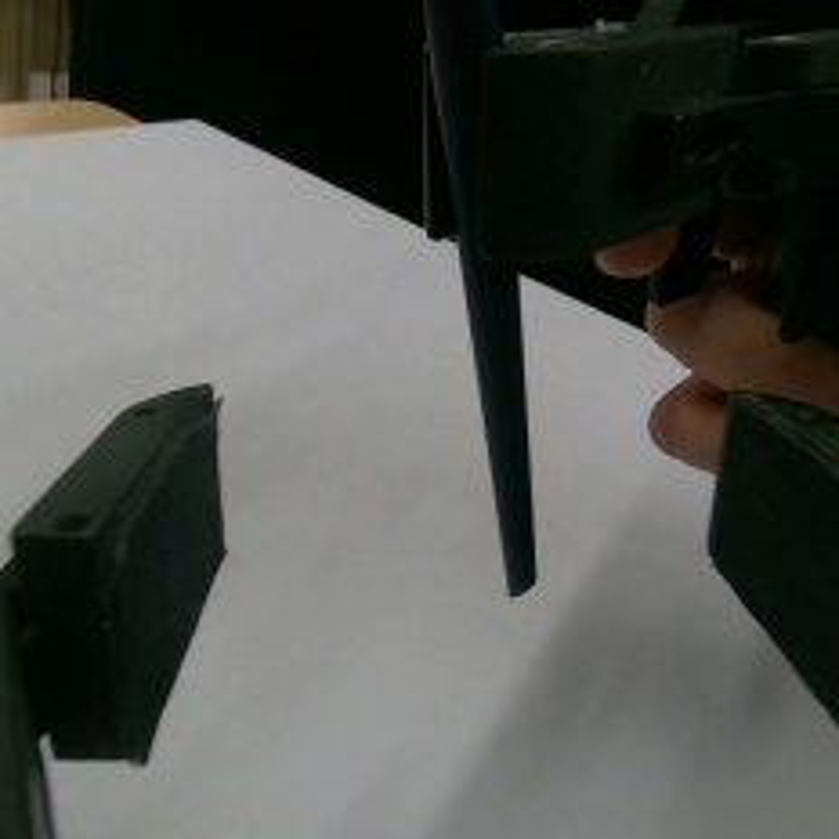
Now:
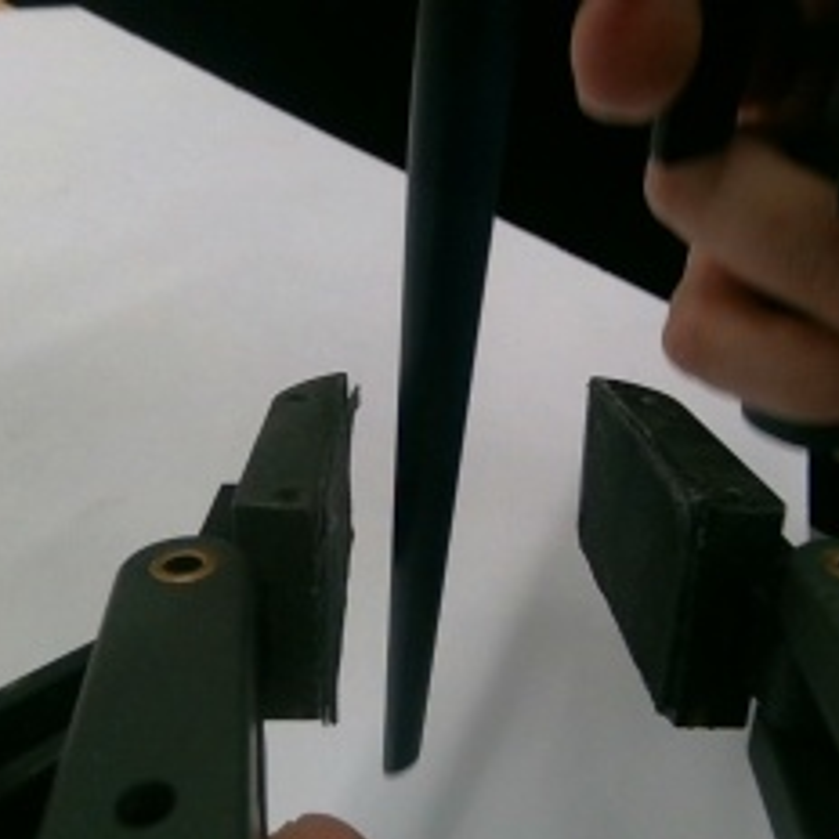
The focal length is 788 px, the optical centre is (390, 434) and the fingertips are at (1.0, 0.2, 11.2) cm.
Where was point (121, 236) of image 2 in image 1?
[235, 324]
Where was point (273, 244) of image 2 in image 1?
[366, 330]
